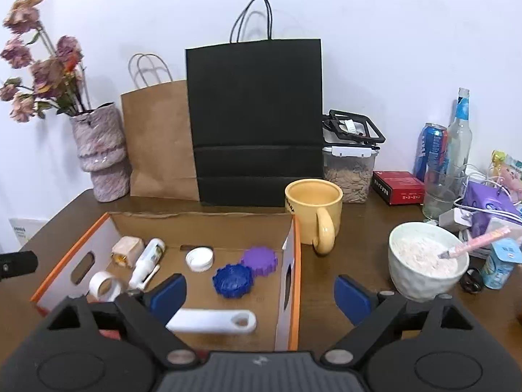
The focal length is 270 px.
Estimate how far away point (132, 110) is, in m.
0.555
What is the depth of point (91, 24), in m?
0.465
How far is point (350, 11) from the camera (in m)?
0.416
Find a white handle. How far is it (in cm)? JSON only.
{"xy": [211, 320], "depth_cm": 29.1}
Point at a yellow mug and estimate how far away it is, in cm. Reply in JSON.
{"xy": [312, 206], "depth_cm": 39.5}
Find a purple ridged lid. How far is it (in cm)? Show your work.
Pixel: (259, 260)
Opposite edges: (248, 249), (273, 272)
Size in pixels = √((273 − 248)² + (272 − 249)²) = 34 px
Real size ≈ 5.1 cm
Distance from the camera = focal length × real size ÷ size in pixels = 270 × 5.1 ÷ 34 = 40.5 cm
